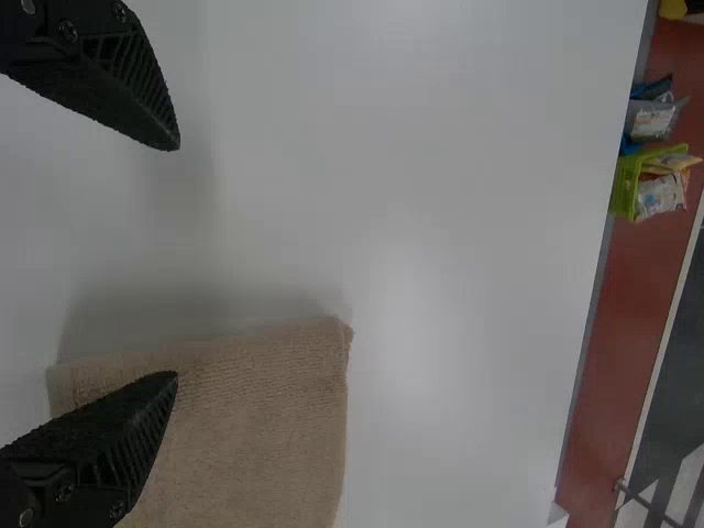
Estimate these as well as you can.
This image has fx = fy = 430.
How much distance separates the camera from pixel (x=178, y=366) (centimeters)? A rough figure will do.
24
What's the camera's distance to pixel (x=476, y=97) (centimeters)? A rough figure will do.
31
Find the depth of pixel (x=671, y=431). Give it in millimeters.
3261
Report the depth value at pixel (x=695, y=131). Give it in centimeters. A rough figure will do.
215
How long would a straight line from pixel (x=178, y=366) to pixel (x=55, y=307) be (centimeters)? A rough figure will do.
7
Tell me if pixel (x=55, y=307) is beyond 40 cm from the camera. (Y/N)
N
